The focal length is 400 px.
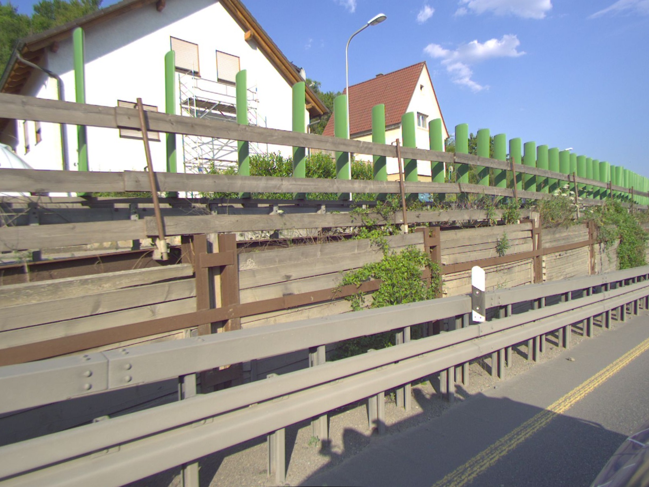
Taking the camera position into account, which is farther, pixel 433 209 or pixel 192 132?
pixel 433 209

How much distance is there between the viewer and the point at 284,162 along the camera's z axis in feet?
47.0

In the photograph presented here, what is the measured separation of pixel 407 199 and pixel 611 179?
10173mm

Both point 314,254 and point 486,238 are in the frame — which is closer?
point 314,254

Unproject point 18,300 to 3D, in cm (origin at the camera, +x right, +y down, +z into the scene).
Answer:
(-182, 32, 236)

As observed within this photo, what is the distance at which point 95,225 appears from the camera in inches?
110

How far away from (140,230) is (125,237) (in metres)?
0.13

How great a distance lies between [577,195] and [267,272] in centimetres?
833

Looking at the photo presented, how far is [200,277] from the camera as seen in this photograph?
10.2 ft

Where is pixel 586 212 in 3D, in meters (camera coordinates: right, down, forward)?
(5.97, -0.67, 9.29)

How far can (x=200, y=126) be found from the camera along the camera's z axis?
3341 mm

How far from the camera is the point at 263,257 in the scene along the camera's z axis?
11.6ft

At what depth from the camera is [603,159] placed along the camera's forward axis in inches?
467

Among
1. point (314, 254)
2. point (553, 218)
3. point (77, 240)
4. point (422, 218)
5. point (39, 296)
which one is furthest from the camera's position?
point (553, 218)

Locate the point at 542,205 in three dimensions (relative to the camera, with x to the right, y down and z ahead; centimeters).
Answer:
(404, -67, 754)

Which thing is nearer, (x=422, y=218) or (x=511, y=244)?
(x=422, y=218)

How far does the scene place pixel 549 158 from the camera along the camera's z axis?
861cm

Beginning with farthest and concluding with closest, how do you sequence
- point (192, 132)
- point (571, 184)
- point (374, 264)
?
point (571, 184) → point (374, 264) → point (192, 132)

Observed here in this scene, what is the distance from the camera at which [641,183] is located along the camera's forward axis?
15998mm

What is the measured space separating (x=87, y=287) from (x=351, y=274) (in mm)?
2379

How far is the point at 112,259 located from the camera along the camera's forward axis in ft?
9.84

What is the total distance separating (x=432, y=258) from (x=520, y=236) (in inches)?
95.1

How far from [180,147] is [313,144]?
1.41 m
